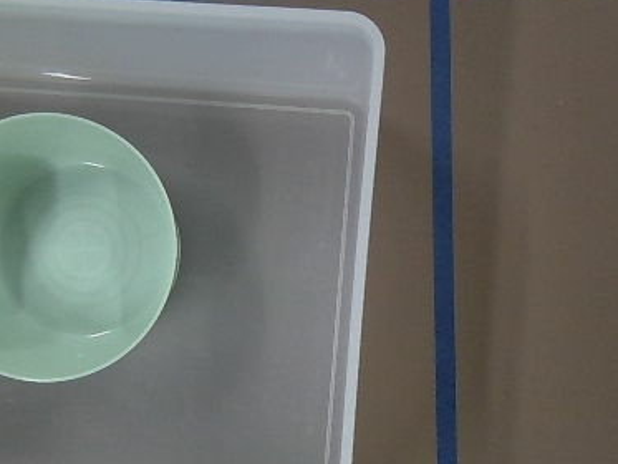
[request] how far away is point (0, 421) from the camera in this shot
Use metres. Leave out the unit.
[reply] 0.397
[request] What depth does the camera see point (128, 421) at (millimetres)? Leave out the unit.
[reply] 390
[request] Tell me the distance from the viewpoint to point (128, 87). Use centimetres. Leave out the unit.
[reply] 39.7
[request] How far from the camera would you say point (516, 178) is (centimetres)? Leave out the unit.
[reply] 37.5
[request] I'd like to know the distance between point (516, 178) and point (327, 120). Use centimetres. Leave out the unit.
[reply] 9.8
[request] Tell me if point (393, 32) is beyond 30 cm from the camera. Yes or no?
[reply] yes
